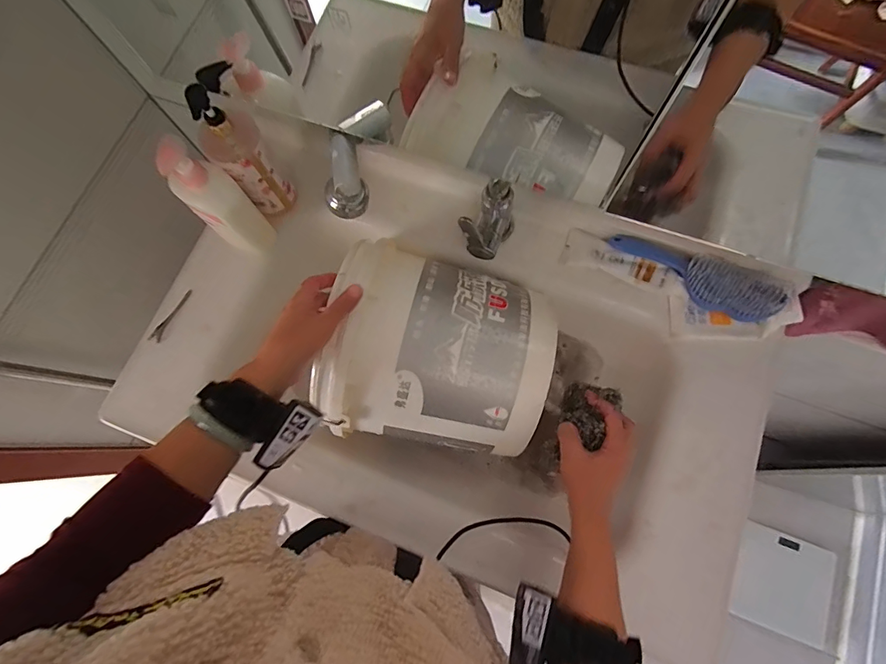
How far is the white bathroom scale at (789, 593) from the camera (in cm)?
119.1
